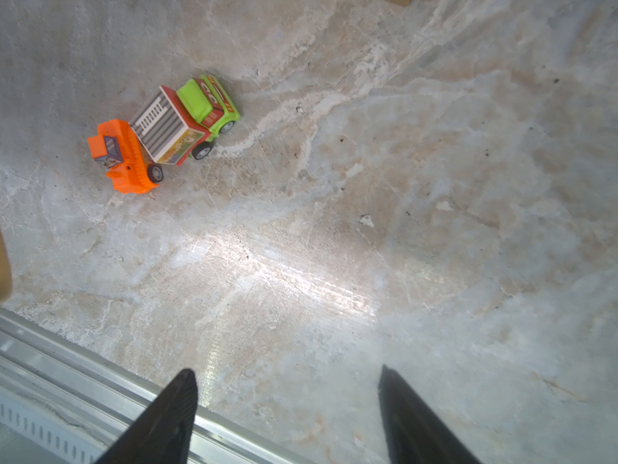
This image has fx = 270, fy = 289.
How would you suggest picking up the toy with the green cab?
Grip it gently across its sides and lift it straight up so it doesn't roll away.
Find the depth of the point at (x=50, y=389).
25 centimeters
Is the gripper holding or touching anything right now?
no, nothing
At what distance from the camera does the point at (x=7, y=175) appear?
21 centimeters
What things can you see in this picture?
toy vehicles, marbled surface, metal track, gripper fingers
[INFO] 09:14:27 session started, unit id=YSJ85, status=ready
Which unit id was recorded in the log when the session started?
The log recorded the unit id as YSJ85.
